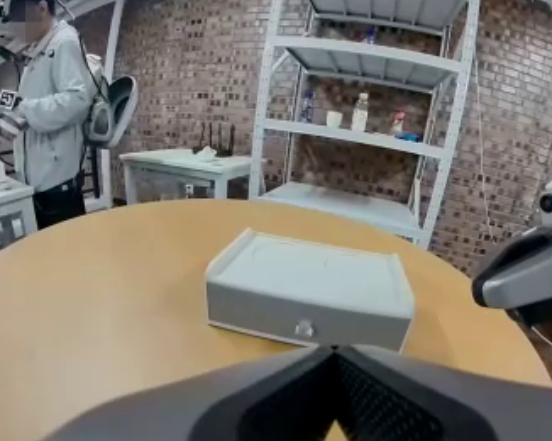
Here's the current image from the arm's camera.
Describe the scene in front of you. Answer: I'm facing a round, light wood-coloured table with a pale box-like drawer unit on it, and my gripper is at the bottom of the view. Behind it, a white shelving unit holding a few small items stands against a brick-patterned wall. A person in a light jacket is standing on the left near some small white tables.
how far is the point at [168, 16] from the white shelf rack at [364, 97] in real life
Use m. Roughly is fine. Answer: 2.2 metres
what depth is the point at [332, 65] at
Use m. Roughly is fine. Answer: 1.5 metres
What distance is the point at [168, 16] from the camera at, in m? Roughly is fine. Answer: 2.0 metres
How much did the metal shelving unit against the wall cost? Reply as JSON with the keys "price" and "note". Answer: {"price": null, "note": "The photo doesn't show what the shelving unit cost, so I can't tell."}
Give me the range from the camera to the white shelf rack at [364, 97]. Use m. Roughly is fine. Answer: 1.1 metres
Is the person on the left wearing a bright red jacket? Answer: No, the person's jacket is a light grey colour.
